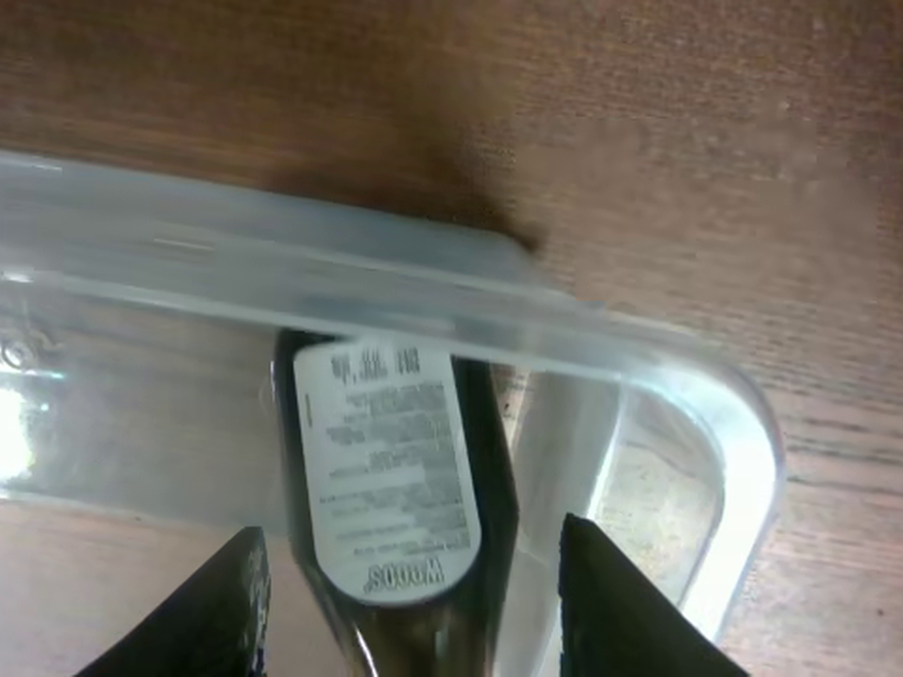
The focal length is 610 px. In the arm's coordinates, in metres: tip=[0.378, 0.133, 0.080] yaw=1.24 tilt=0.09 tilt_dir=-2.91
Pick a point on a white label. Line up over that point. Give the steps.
White label: at (397, 533)
Spot straight below the gripper: (397, 442)
Error right in the picture ≈ 0.001 m
Error up in the picture ≈ -0.015 m
Picture right, in the arm's axes = (cos(yaw), sin(yaw)) = (cos(1.24), sin(1.24)) = (0.325, 0.946)
Picture up, in the arm's axes = (-sin(yaw), cos(yaw)) = (-0.946, 0.325)
Move = error right · picture right + error up · picture up = 0.001 · (0.325, 0.946) + (-0.015) · (-0.946, 0.325) = (0.015, -0.004) m
Target = tip + move = (0.378, 0.133) + (0.015, -0.004) = (0.393, 0.129) m
Distance to move = √(0.015² + (-0.004)²) = 0.016 m
Lined up before moving (within 0.02 m)? 0.016 < 0.02, so yes
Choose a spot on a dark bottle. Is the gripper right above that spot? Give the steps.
Dark bottle: at (401, 495)
Spot straight below the gripper: (397, 442)
Error right in the picture ≈ 0.001 m
Error up in the picture ≈ -0.009 m
Picture right, in the arm's axes = (cos(yaw), sin(yaw)) = (cos(1.24), sin(1.24)) = (0.325, 0.946)
Picture up, in the arm's axes = (-sin(yaw), cos(yaw)) = (-0.946, 0.325)
Move = error right · picture right + error up · picture up = 0.001 · (0.325, 0.946) + (-0.009) · (-0.946, 0.325) = (0.009, -0.002) m
Target = tip + move = (0.378, 0.133) + (0.009, -0.002) = (0.387, 0.131) m
Distance to move = √(0.009² + (-0.002)²) = 0.009 m
Lined up (within 0.02 m)? 0.009 < 0.02, so yes
